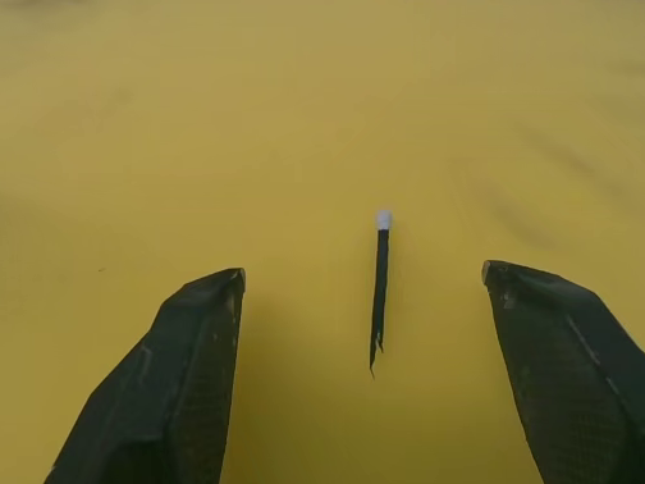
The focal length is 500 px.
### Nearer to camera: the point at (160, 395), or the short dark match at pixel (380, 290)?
point at (160, 395)

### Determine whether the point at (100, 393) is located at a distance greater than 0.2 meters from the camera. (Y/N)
N

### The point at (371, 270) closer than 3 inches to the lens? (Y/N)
N

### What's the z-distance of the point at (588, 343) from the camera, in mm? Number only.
68

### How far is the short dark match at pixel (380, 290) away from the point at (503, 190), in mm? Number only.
52

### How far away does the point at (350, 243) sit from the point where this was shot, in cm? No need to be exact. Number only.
13

